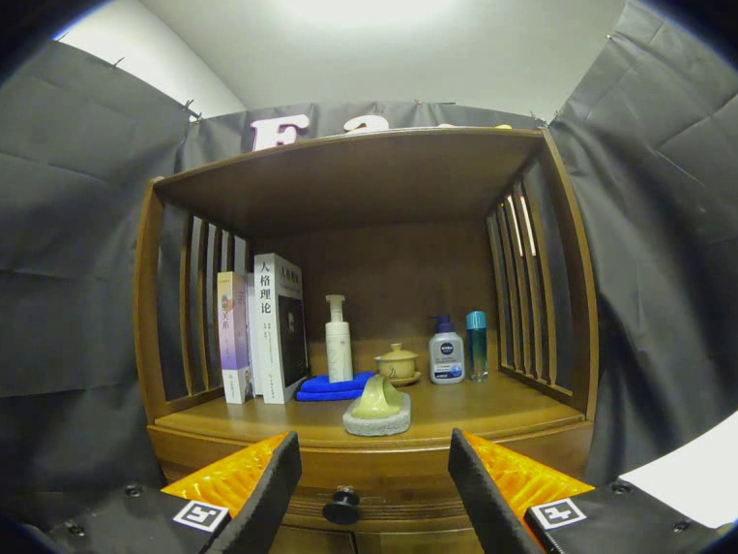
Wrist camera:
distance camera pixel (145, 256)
35.1 cm

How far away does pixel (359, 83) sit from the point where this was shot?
205.8 cm

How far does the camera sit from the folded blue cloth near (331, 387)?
47.4 cm

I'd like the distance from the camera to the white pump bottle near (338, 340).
54.7 cm

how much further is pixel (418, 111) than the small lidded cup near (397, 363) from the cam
91.1 cm

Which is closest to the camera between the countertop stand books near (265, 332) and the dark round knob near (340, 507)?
the dark round knob

